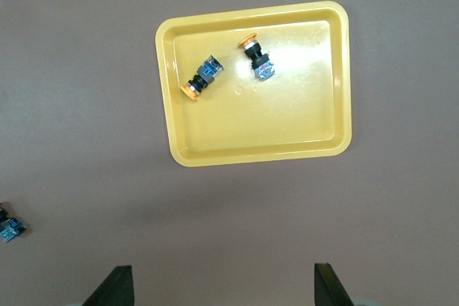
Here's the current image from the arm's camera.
To center the gripper on the yellow tray located at (292, 115), go left or right? Answer: Right.
How far to go forward till I'm level with the yellow tray located at (292, 115)? Answer: 424 millimetres.
